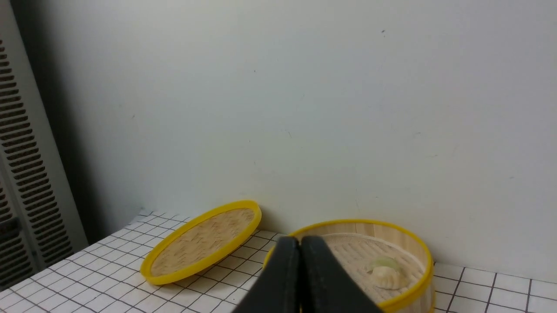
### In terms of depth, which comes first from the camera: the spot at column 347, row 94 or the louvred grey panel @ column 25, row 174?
The spot at column 347, row 94 sits closer.

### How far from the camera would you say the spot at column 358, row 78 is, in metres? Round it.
Approximately 0.65 metres.

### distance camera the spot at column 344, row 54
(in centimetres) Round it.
It's 65 centimetres away.

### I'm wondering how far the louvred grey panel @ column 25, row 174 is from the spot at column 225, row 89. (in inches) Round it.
Straight line: 29 inches.

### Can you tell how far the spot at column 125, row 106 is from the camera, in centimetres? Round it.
Around 103 centimetres.

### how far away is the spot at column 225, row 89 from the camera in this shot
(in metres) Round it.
Estimated at 0.82 metres.

